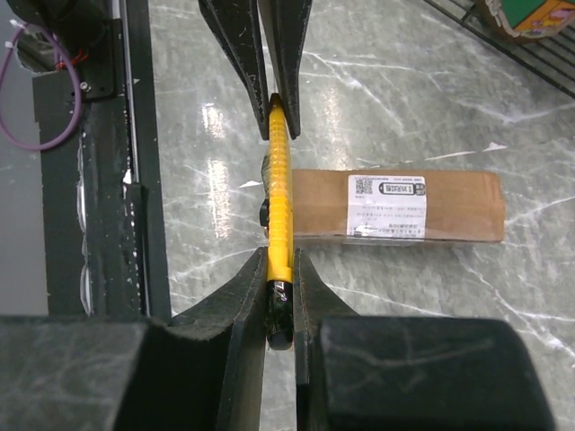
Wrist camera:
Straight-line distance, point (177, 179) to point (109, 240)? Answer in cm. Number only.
11.4
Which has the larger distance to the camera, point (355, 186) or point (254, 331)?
point (355, 186)
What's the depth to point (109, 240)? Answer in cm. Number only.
44.1
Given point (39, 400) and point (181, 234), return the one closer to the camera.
point (39, 400)
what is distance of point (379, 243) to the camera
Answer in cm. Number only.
39.6
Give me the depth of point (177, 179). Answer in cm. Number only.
45.0
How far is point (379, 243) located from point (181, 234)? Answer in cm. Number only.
24.0
